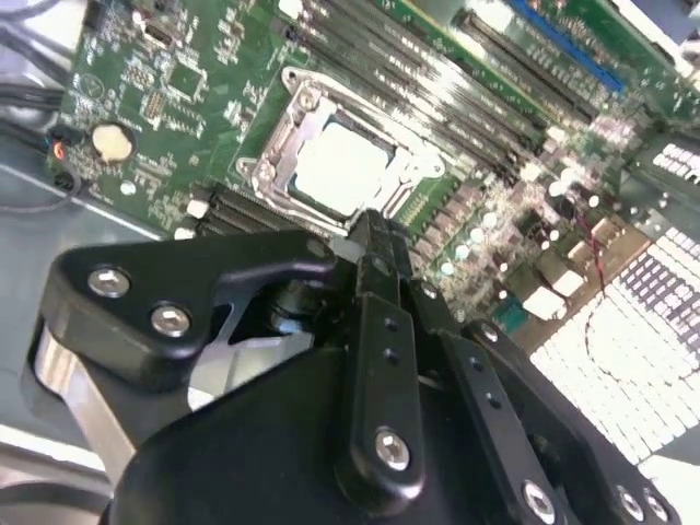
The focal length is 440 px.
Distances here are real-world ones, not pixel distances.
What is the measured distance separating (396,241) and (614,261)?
0.578 feet

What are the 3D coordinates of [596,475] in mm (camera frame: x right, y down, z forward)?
(46, 40, 79)

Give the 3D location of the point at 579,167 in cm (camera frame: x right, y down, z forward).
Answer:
(13.5, -5.4, 25.2)

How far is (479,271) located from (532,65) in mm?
129

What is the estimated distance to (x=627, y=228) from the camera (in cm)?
25.6

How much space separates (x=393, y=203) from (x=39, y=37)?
20.5cm

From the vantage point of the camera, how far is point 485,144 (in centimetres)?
24.1

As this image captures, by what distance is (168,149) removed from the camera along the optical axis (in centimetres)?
23.9

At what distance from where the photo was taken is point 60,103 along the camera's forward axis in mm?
234

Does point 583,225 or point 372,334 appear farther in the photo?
point 583,225

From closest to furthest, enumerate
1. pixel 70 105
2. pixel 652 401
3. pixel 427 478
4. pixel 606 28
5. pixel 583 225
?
pixel 427 478 < pixel 606 28 < pixel 652 401 < pixel 70 105 < pixel 583 225

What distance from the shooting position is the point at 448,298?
299 millimetres

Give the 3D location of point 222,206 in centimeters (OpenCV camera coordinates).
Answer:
(-7.3, -3.2, 25.3)

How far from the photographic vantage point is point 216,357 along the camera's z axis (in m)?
0.093

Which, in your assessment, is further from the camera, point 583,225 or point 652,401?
point 583,225

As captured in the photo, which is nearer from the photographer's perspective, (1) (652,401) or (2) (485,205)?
(1) (652,401)

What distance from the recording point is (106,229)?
0.242m

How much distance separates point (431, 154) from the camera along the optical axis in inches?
9.61

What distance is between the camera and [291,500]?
0.056 metres

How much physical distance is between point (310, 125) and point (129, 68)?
0.095 metres

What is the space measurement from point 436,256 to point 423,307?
0.555ft

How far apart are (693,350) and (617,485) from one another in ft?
0.529

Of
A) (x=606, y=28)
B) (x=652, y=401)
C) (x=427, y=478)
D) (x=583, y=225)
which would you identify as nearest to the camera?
(x=427, y=478)
